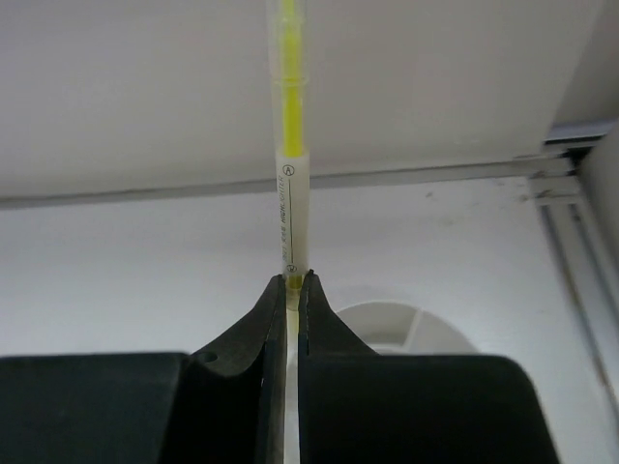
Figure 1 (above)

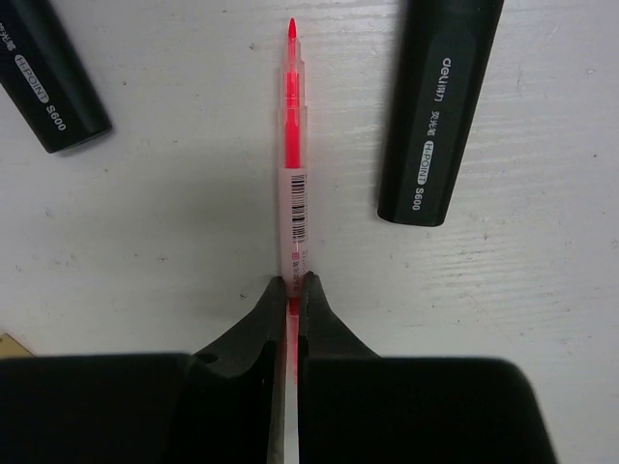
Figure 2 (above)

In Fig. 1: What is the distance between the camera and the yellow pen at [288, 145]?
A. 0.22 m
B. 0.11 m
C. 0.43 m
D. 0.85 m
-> B
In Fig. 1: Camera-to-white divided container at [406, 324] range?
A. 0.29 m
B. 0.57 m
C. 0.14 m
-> A
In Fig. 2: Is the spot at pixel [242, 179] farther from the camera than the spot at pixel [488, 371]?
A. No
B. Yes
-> B
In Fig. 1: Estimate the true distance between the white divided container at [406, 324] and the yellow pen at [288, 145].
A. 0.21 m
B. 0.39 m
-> A
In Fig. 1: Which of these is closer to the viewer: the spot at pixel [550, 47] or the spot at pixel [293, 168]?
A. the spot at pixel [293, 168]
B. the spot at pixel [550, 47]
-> A
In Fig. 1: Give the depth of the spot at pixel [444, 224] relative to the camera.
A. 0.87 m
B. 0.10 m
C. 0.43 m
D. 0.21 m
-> C
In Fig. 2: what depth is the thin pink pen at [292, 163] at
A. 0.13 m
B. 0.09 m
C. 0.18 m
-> A
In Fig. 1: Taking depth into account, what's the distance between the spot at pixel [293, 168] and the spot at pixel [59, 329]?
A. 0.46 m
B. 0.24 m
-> A
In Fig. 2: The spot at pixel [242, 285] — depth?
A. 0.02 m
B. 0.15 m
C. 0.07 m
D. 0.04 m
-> B
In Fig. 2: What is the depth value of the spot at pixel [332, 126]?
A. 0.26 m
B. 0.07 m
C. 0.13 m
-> C
